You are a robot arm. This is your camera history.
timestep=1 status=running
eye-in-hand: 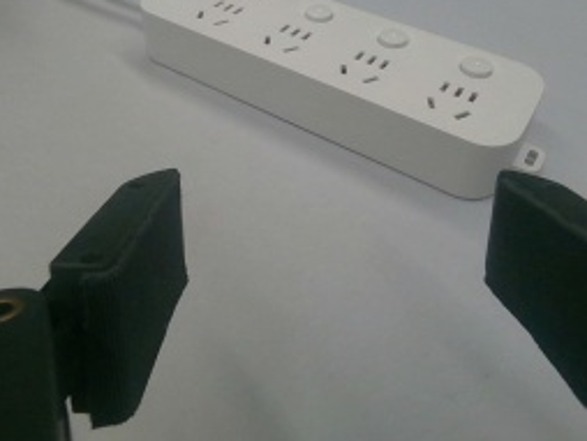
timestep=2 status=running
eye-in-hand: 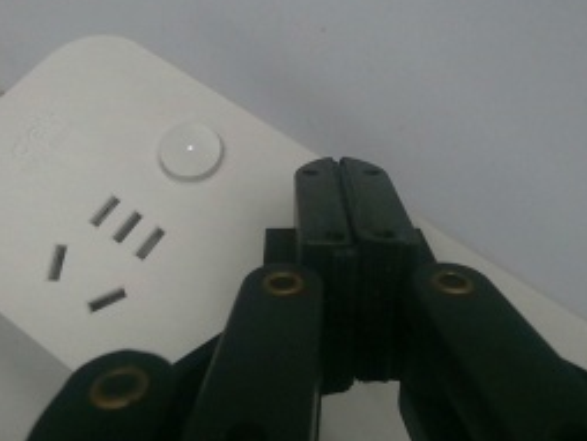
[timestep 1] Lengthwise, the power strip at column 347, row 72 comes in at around 19.1 centimetres.
